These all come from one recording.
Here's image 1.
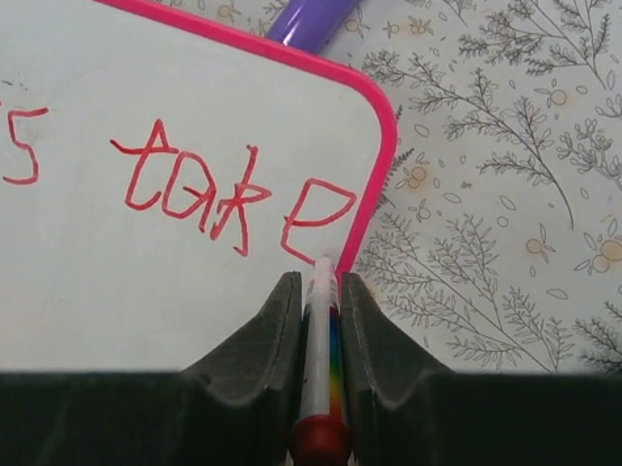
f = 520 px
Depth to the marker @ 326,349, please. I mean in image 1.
Looks like 0.107 metres.
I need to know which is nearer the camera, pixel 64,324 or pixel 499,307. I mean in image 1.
Pretty sure it's pixel 64,324.
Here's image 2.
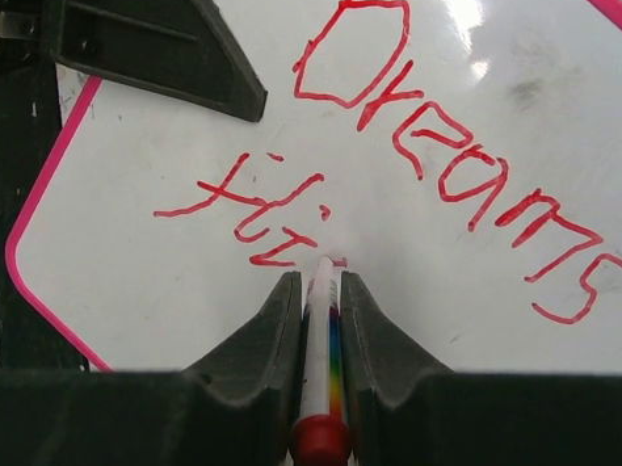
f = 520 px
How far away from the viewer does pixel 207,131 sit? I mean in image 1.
It's about 0.197 metres away.
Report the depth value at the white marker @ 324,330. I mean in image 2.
Depth: 0.119 metres.
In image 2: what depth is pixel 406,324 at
Pixel 406,324 sits about 0.209 metres away.
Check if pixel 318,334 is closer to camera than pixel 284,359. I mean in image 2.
no
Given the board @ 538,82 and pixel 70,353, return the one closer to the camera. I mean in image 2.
Going with the board @ 538,82.
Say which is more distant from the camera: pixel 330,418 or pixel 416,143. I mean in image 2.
Pixel 416,143 lies farther out.
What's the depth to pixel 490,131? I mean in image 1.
It's roughly 0.302 metres from the lens.
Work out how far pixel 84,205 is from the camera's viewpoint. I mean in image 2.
Roughly 0.243 metres from the viewpoint.
